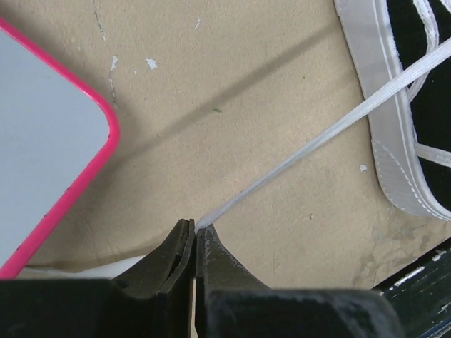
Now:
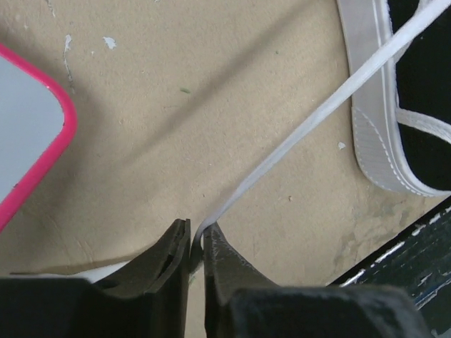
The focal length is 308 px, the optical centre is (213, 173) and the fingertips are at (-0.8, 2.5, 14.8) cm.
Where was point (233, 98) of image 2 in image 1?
[260, 118]
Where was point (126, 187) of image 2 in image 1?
[157, 197]
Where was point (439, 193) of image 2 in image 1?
out of view
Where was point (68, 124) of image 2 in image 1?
[113, 136]
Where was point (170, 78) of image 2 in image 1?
[204, 97]
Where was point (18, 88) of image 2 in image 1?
[71, 102]
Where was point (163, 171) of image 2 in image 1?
[192, 184]
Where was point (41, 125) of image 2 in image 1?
[89, 136]
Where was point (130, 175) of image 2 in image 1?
[161, 185]
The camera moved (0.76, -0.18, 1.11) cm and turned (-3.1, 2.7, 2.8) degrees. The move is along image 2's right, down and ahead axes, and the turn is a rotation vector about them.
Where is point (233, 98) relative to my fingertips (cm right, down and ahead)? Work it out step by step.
Same point in image 1: (260, 118)
Lens distortion: small
Corrected for the turn = (260, 118) rotated by (3.1, -2.7, -2.8) degrees = (243, 99)
Shift in x = 243 − 233 = 10 px
Pixels from centre = 243 − 213 = 30 px
Depth = (focal length × move right − pixels from centre × move ahead) ÷ shift = (308 × 0.76 − 30 × 1.11) ÷ 10 = (234.08 − 33.3) ÷ 10 = 200.78 ÷ 10 = 20.1 cm
Right of the camera = (x − centre x) × depth ÷ focal length = (233 − 213) × 20.1 ÷ 308 = 1.3 cm
Down from the camera = (y − centre y) × depth ÷ focal length = (98 − 173) × 20.1 ÷ 308 = -4.9 cm
From the fingertips = (right, down, depth) − fingertips = (1.3, -4.9, 20.1) − (-0.8, 2.5, 14.8) = (2.1, -7.4, 5.3) cm
Would closing now pinch that exact spot? no
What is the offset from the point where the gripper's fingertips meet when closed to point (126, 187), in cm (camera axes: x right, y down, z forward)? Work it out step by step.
Same point in image 1: (157, 197)
Lens distortion: small
Corrected for the turn = (157, 197) rotated by (3.1, -2.7, -2.8) degrees = (143, 184)
Shift in x = 143 − 126 = 17 px
Pixels from centre = 143 − 213 = -70 px
Depth = (focal length × move right − pixels from centre × move ahead) ÷ shift = (308 × 0.76 − (-70) × 1.11) ÷ 17 = (234.08 − (-77.7)) ÷ 17 = 311.78 ÷ 17 = 18.3 cm
Right of the camera = (x − centre x) × depth ÷ focal length = (126 − 213) × 18.3 ÷ 308 = -5.2 cm
Down from the camera = (y − centre y) × depth ÷ focal length = (187 − 173) × 18.3 ÷ 308 = 0.8 cm
From the fingertips = (right, down, depth) − fingertips = (-5.2, 0.8, 18.3) − (-0.8, 2.5, 14.8) = (-4.4, -1.7, 3.5) cm
Would closing now pinch that exact spot? no
